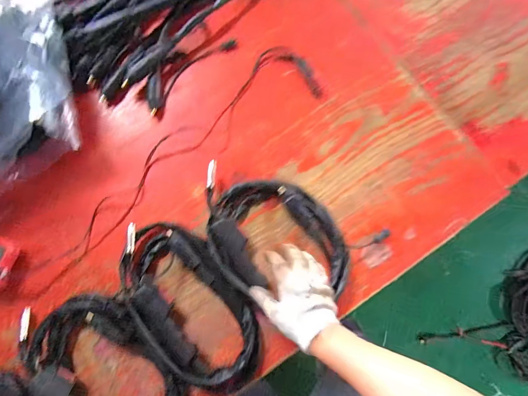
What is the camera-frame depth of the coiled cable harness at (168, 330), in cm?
60.6
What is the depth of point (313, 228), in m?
0.610
